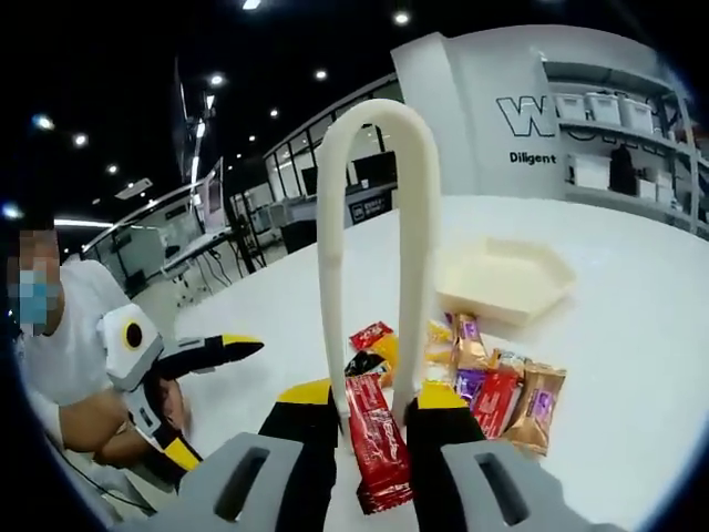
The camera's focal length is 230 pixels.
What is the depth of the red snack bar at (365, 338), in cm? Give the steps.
Actual size ≈ 4.4 cm
Edge pixels: (353, 345), (387, 326)
Apparent size = √((387 − 353)² + (345 − 326)²) = 39 px
Depth = focal length × actual size / apparent size = 230 × 4.4 / 39 = 25.9 cm
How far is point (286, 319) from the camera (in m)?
0.347
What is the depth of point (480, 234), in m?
0.497
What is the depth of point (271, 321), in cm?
34.8
